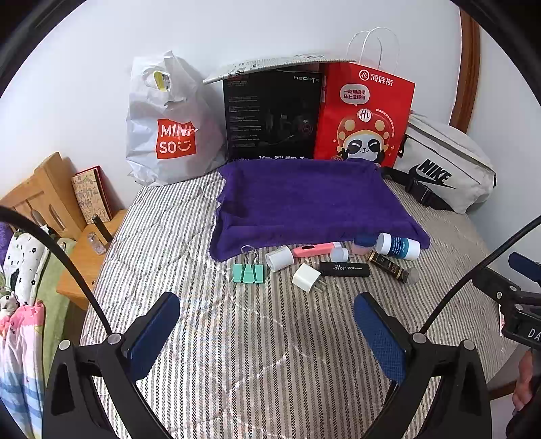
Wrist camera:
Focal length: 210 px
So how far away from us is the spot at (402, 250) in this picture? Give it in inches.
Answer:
Somewhere near 11.1 in.
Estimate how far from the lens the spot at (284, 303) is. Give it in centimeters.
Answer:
Depth: 26.1 cm.
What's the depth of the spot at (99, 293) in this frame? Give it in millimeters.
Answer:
253 mm.
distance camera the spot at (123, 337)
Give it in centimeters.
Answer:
6.2 cm or so.
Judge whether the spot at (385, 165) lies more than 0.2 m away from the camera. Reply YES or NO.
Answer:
YES
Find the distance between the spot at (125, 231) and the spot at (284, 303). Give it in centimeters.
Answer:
Best guess: 33.0 cm.
